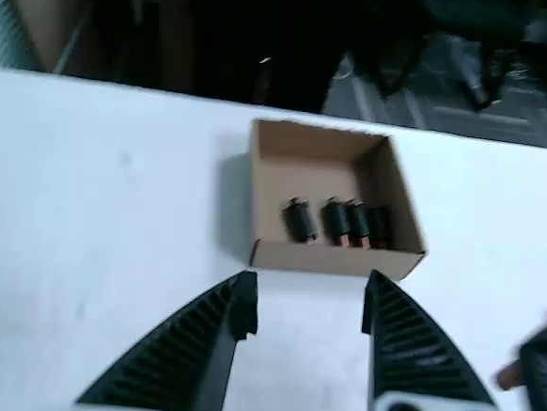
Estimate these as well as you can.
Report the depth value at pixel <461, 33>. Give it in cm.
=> Roughly 146.6 centimeters.
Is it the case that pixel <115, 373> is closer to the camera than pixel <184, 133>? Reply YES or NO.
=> YES.
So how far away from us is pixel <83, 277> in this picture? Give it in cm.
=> Roughly 35.2 centimeters.
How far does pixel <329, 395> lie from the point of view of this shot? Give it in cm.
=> Roughly 33.0 centimeters.
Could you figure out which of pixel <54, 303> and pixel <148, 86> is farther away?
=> Pixel <148, 86>.
